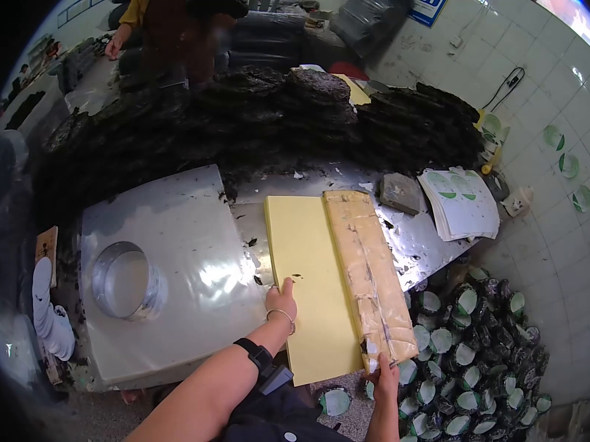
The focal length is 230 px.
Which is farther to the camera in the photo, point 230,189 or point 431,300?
point 431,300

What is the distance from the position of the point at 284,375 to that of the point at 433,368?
123.1 cm

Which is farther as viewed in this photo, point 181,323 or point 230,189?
point 230,189

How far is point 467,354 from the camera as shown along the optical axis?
0.96 m

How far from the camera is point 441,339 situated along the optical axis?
1.07 metres

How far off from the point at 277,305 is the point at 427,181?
0.78 m

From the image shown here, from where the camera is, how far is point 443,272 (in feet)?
4.22

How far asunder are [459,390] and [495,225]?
1094 mm

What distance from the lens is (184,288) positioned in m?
0.47

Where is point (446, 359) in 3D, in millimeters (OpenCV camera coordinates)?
(978, 919, 1042)

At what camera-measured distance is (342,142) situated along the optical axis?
70.0 cm

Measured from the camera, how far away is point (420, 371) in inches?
38.92

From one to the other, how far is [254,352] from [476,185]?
1.24 m

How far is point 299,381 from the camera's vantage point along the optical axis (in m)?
0.41

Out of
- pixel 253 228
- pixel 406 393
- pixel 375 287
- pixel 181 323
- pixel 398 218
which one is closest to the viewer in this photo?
pixel 181 323

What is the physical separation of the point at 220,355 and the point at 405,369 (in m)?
1.22

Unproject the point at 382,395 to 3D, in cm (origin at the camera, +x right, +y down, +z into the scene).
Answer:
(18.1, 38.6, 36.3)

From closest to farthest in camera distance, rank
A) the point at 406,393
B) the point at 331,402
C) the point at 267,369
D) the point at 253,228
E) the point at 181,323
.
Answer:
the point at 267,369
the point at 181,323
the point at 253,228
the point at 331,402
the point at 406,393

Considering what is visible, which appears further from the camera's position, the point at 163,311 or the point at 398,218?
the point at 398,218

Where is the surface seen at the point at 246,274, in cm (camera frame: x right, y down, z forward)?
(-11.6, 12.5, 52.2)

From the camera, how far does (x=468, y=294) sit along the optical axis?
105.9 centimetres

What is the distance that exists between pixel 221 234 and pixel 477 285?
1.69m

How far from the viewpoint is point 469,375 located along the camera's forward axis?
34.15 inches
